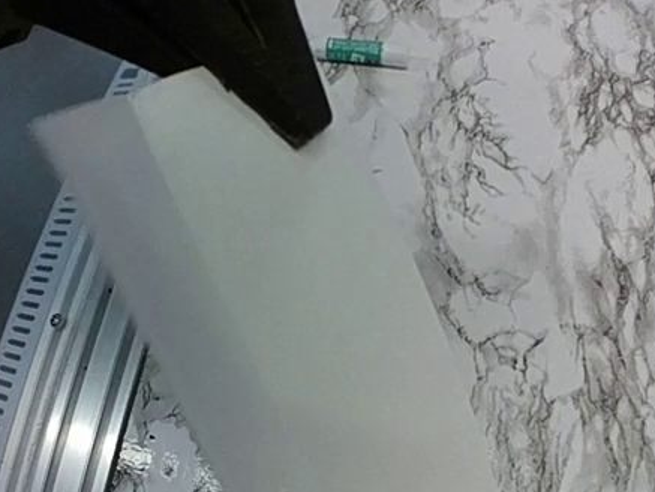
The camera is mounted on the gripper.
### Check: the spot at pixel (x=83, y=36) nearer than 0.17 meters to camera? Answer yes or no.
yes

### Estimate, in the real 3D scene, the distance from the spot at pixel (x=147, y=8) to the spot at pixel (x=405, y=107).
0.330 meters

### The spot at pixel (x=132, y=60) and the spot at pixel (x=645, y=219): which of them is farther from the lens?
the spot at pixel (x=645, y=219)

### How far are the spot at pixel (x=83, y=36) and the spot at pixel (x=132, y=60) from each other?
0.013 meters

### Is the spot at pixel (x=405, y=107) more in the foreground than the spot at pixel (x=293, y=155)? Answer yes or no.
no

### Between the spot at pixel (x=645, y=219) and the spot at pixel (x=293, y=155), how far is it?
0.332 meters

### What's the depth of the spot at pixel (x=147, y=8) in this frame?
0.095 meters

